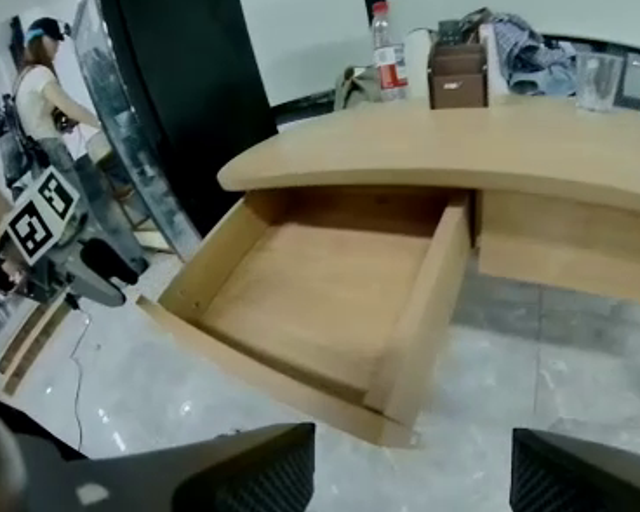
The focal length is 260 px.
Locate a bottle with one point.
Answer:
(378, 47)

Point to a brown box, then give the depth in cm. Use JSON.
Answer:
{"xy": [458, 72], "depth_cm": 38.3}

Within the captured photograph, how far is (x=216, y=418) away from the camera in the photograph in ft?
2.043

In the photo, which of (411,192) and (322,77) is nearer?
(411,192)

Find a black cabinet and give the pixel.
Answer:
(181, 51)

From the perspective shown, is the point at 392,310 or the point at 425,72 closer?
the point at 392,310

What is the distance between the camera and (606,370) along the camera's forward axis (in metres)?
0.298

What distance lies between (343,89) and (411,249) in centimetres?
80.1

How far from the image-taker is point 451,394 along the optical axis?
0.440 meters

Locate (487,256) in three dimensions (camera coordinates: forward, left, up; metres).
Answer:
(0.249, -0.182, 0.004)

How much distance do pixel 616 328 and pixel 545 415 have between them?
0.328 meters

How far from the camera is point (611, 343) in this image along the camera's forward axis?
1.078 ft

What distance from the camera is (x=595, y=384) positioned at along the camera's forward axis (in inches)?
11.53

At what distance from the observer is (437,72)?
1.312 feet

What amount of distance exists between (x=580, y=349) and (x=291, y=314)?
61.7cm

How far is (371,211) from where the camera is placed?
40.7 centimetres

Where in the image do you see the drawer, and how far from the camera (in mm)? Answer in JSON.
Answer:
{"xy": [315, 286], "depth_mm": 343}

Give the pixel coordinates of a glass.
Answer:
[599, 79]

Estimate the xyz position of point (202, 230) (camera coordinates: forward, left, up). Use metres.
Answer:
(0.749, 0.322, 0.072)

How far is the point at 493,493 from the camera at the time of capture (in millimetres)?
262

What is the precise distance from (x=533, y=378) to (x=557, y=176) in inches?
18.40

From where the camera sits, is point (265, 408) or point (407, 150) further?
point (265, 408)
